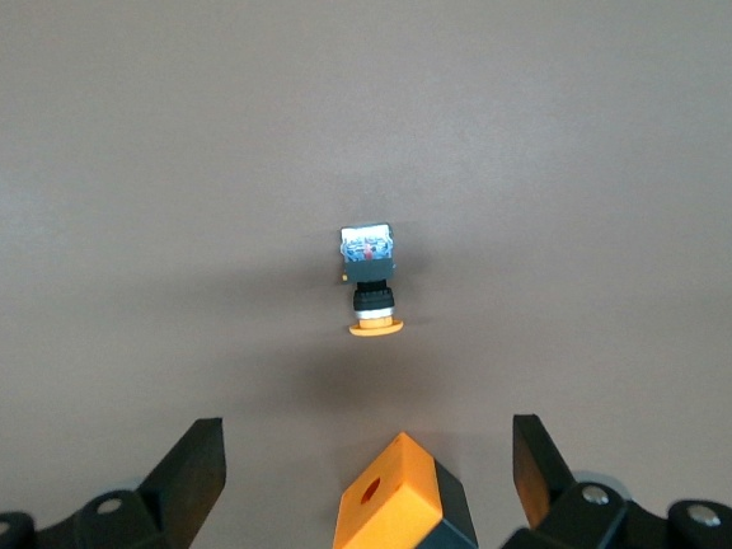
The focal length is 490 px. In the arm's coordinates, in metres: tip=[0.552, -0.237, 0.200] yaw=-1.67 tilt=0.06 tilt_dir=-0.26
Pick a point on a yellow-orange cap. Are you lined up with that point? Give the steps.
Yellow-orange cap: pixel (375, 327)
Going straight down, the gripper lands at: (380, 316)
Offset right in the image ≈ -0.004 m
Offset up in the image ≈ -0.008 m
Image right, in the arm's axes = (cos(yaw), sin(yaw)) = (cos(-1.67), sin(-1.67)) = (-0.099, -0.995)
Image up, in the arm's axes = (-sin(yaw), cos(yaw)) = (0.995, -0.099)
Move = offset right × image right + offset up × image up = -0.004 × (-0.099, -0.995) + (-0.008) × (0.995, -0.099) = (-0.008, 0.005) m
Goal = tip + move = (0.552, -0.237) + (-0.008, 0.005) = (0.544, -0.232) m
Length of the move = √((-0.008)² + 0.005²) = 0.009 m
Lined up (within 0.02 m)? 0.009 < 0.02, so yes
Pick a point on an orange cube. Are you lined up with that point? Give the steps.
Orange cube: pixel (398, 498)
Going straight down, the gripper lands at: (380, 316)
Offset right in the image ≈ 0.010 m
Offset up in the image ≈ -0.106 m
Image right, in the arm's axes = (cos(yaw), sin(yaw)) = (cos(-1.67), sin(-1.67)) = (-0.099, -0.995)
Image up, in the arm's axes = (-sin(yaw), cos(yaw)) = (0.995, -0.099)
Move = offset right × image right + offset up × image up = 0.010 × (-0.099, -0.995) + (-0.106) × (0.995, -0.099) = (-0.106, 0.001) m
Goal = tip + move = (0.552, -0.237) + (-0.106, 0.001) = (0.446, -0.236) m
Length of the move = √((-0.106)² + 0.001²) = 0.106 m
Lined up (within 0.02 m)? 0.106 ≥ 0.02, so no
